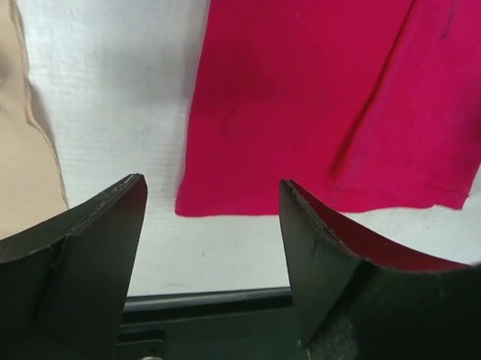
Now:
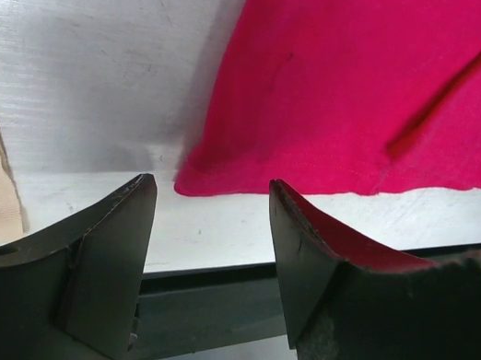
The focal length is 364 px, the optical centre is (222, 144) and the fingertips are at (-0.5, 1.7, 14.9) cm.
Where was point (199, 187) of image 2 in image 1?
[191, 208]
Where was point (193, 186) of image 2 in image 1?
[187, 207]
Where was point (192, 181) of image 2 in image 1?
[185, 203]
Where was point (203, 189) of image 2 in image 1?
[194, 210]
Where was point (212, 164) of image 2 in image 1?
[198, 189]
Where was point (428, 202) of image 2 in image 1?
[403, 224]
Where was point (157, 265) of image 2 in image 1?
[174, 286]
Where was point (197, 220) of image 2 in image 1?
[199, 242]
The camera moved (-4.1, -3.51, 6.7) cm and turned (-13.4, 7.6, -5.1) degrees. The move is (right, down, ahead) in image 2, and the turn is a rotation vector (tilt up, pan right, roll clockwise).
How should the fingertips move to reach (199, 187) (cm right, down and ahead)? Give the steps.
Match in image 1: (191, 208)
Lens distortion: small
With the camera's turn undone = (191, 208) rotated by (13.4, -7.6, 5.1) degrees = (140, 117)
Parallax in y = 117 − 187 = -70 px
Pixels from centre = 117 − 144 = -27 px
Depth = (focal length × move down − pixels from centre × move ahead) ÷ parallax = (364 × (-3.51) − (-27) × 6.7) ÷ (-70) = (-1277.64 − (-180.9)) ÷ (-70) = -1096.74 ÷ (-70) = 15.7 cm
Right of the camera = (x − centre x) × depth ÷ focal length = (199 − 222) × 15.7 ÷ 364 = -1.0 cm
Down from the camera = (y − centre y) × depth ÷ focal length = (187 − 144) × 15.7 ÷ 364 = 1.9 cm
From the fingertips = (right, down, depth) − fingertips = (-1.0, 1.9, 15.7) − (-0.5, 1.7, 14.9) = (-0.5, 0.2, 0.8) cm
Is that point where the fingertips would close? yes
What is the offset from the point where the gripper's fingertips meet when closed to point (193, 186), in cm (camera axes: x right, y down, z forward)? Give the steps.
Match in image 1: (187, 207)
Lens distortion: small
With the camera's turn undone = (187, 207) rotated by (13.4, -7.6, 5.1) degrees = (136, 116)
Parallax in y = 116 − 186 = -70 px
Pixels from centre = 116 − 144 = -28 px
Depth = (focal length × move down − pixels from centre × move ahead) ÷ parallax = (364 × (-3.51) − (-28) × 6.7) ÷ (-70) = (-1277.64 − (-187.6)) ÷ (-70) = -1090.04 ÷ (-70) = 15.6 cm
Right of the camera = (x − centre x) × depth ÷ focal length = (193 − 222) × 15.6 ÷ 364 = -1.2 cm
Down from the camera = (y − centre y) × depth ÷ focal length = (186 − 144) × 15.6 ÷ 364 = 1.8 cm
From the fingertips = (right, down, depth) − fingertips = (-1.2, 1.8, 15.6) − (-0.5, 1.7, 14.9) = (-0.7, 0.1, 0.7) cm
Is that point where the fingertips would close? yes
